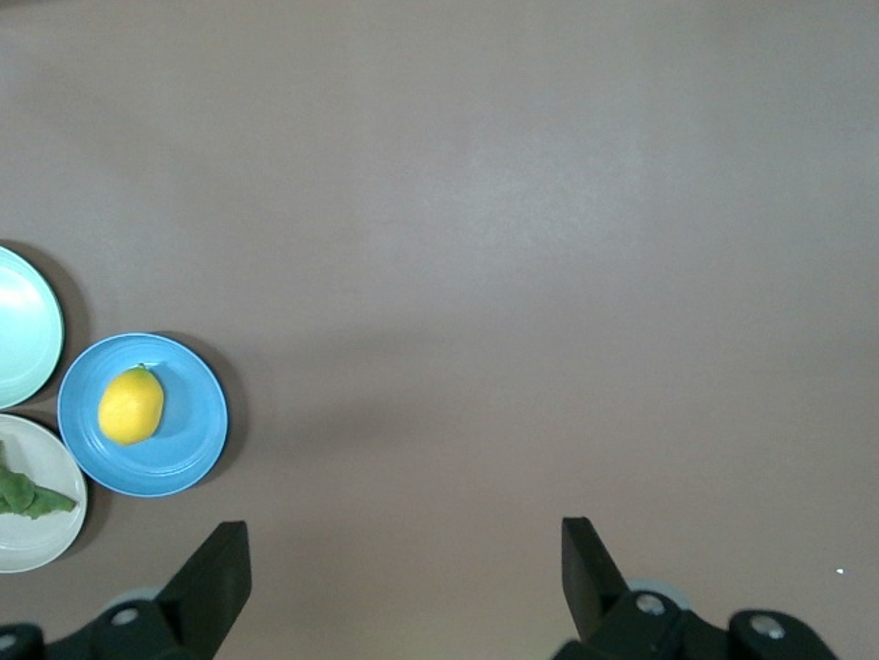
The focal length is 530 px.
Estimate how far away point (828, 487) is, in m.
0.658
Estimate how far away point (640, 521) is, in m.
0.663
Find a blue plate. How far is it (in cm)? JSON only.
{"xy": [194, 428], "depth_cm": 63.6}
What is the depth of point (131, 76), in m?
0.592
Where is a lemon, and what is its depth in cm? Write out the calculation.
Position in the image: (132, 406)
Endpoints: (108, 384), (154, 430)
Size in the image = sqrt((154 - 108)**2 + (430 - 384)**2) = 65 px
True size ~ 7.0 cm
Depth = focal length * true size / size in the image = 530 * 7.0 / 65 = 57.1 cm
